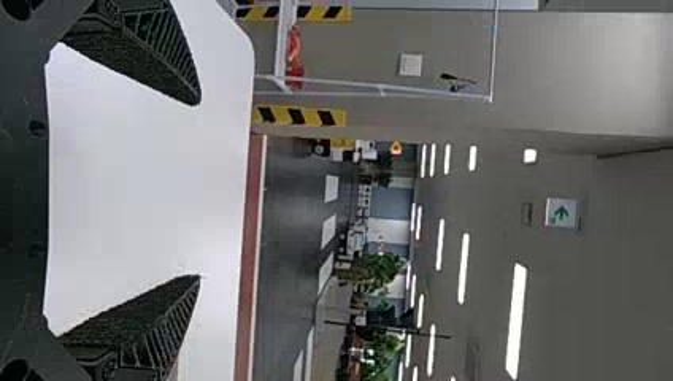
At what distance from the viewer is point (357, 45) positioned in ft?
6.763

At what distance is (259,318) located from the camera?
333.3 centimetres

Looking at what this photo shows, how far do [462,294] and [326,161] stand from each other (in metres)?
3.512

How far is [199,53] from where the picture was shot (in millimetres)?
410

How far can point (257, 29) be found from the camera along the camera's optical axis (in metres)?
2.120

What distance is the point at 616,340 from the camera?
2.318m

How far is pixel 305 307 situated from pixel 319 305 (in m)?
1.175

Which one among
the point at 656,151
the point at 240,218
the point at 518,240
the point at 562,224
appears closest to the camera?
the point at 240,218

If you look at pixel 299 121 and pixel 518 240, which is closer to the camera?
pixel 299 121

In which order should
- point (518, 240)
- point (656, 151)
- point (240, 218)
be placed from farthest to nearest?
point (518, 240)
point (656, 151)
point (240, 218)

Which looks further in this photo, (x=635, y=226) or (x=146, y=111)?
(x=635, y=226)

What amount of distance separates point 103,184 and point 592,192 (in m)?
3.270

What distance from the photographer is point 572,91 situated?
1.895 metres

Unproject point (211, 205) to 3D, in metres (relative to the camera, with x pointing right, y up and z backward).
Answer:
(-0.171, -0.023, -0.471)

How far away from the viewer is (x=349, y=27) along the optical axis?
2.065 meters

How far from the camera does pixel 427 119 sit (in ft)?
6.597

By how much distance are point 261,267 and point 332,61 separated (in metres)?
2.055

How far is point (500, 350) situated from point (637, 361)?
2.411m

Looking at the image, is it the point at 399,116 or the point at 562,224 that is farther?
the point at 562,224

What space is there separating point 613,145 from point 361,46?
1.694 m

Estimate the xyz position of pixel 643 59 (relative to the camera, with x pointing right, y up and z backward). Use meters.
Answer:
(1.665, 0.704, -1.848)

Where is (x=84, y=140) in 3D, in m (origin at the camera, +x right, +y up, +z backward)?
(-0.194, 0.038, -0.263)

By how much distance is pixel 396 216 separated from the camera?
33.241 ft
